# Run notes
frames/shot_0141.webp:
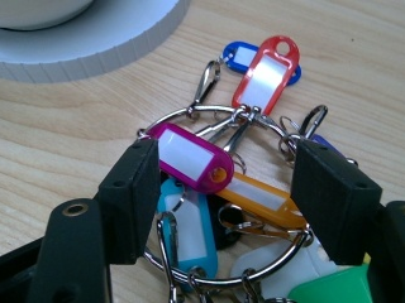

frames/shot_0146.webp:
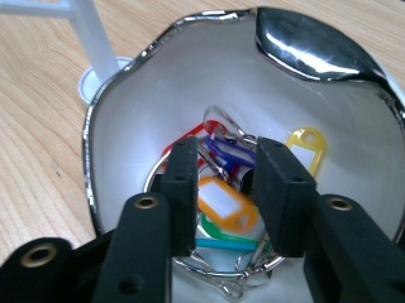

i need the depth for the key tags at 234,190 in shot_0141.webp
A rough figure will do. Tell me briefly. Maybe 12 centimetres.
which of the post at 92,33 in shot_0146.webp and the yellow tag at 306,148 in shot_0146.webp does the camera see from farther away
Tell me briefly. The post, it's more distant.
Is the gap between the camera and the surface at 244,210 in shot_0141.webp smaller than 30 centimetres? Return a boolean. True
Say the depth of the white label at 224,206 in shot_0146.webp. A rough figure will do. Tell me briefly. Close to 15 centimetres.
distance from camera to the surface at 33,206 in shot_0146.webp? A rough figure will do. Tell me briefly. It's roughly 20 centimetres from the lens.
